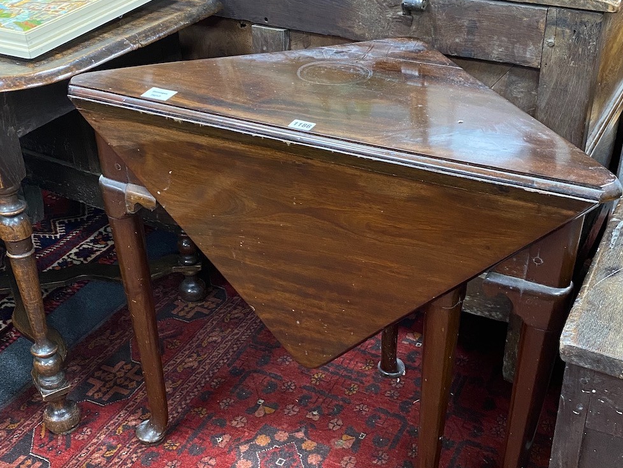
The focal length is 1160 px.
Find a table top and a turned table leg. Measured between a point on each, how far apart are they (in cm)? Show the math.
Table top: pixel (367, 112), depth ≈ 189.3 cm
Turned table leg: pixel (529, 370), depth ≈ 191.8 cm
Difference across the image ≈ 50.1 cm
Depth difference = 191.8 - 189.3 = 2.5 cm
Straight-line distance = sqrt(difference across the image^2 + depth difference^2) = sqrt(50.1^2 + 2.5^2) = 50.2 cm
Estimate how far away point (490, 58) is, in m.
2.236
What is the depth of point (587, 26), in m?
2.106
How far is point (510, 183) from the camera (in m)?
1.682
